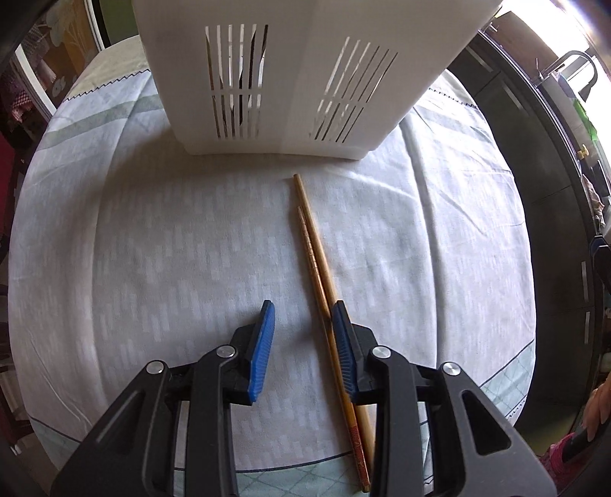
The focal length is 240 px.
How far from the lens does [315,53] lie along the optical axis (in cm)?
7.0

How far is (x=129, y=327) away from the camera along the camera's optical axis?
0.355 feet

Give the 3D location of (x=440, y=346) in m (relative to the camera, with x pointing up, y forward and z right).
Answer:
(-0.072, 0.145, 0.104)

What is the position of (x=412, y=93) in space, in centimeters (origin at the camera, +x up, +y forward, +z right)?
(7.9, 8.9, 5.5)

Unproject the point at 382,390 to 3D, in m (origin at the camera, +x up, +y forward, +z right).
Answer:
(-0.048, 0.067, 0.027)

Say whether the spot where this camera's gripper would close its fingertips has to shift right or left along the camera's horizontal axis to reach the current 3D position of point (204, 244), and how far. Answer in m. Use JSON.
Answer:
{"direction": "left", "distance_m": 0.058}

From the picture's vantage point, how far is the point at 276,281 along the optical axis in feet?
0.436

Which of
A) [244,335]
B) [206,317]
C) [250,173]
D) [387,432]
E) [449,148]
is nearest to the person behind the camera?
[387,432]

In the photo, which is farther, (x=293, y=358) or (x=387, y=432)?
(x=293, y=358)

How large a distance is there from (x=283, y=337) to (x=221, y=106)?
12.9 centimetres

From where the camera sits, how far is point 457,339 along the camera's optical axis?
0.150 m

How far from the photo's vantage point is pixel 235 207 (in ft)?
0.449

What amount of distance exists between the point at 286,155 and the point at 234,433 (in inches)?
7.27

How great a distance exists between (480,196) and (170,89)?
0.891 feet

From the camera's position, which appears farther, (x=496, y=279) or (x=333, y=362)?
(x=496, y=279)

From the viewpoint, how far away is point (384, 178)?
164mm

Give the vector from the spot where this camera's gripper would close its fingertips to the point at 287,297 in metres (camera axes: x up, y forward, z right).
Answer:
(0.008, 0.002, -0.009)

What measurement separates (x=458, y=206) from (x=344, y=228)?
0.121 metres

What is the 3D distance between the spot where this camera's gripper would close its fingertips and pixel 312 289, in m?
0.015

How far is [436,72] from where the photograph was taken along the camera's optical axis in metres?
0.071

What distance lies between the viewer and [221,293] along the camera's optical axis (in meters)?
0.125

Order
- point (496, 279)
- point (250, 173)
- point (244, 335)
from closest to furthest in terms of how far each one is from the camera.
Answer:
point (244, 335) → point (250, 173) → point (496, 279)

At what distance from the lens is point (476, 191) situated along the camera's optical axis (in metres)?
0.190

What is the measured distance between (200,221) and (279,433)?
14.0 centimetres

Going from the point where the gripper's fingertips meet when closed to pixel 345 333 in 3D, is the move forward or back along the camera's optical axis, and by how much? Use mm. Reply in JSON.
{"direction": "back", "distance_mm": 36}

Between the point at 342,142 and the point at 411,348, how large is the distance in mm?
145

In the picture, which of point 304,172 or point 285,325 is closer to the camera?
point 285,325
